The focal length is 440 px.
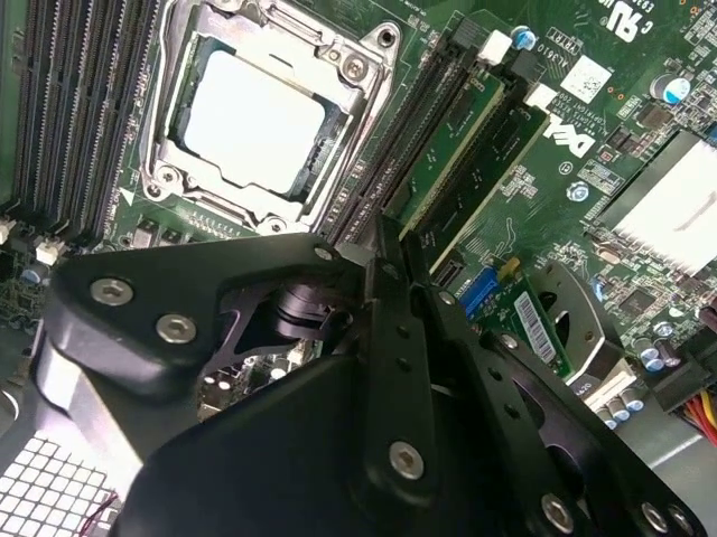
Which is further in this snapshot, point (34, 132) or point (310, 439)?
point (34, 132)

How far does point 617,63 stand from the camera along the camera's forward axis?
0.485ft

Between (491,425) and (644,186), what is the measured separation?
13.2 centimetres

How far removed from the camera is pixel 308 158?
166 mm

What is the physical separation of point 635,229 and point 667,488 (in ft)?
0.359

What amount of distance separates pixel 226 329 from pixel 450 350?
0.051 m

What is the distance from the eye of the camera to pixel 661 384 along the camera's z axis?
211 millimetres

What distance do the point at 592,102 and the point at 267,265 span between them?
0.430 ft

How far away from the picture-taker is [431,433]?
7.0 centimetres

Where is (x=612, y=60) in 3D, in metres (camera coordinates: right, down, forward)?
(0.086, -0.069, 0.148)

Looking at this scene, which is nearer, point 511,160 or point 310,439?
point 310,439

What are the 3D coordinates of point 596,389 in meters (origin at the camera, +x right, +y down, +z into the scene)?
(0.116, 0.060, 0.212)

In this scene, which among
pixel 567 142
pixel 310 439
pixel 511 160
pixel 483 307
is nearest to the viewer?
pixel 310 439

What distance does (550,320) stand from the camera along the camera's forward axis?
0.499 feet

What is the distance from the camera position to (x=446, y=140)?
0.507 feet

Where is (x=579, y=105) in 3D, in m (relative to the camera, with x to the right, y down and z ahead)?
(0.079, -0.057, 0.156)

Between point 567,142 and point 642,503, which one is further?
point 567,142

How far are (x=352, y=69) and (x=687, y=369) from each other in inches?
7.88

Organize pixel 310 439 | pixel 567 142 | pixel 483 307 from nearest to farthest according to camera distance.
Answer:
pixel 310 439 < pixel 567 142 < pixel 483 307

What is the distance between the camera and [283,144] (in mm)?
163

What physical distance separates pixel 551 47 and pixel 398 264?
9.1 centimetres

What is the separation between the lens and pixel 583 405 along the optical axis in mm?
105

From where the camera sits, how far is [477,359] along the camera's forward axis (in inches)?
3.81
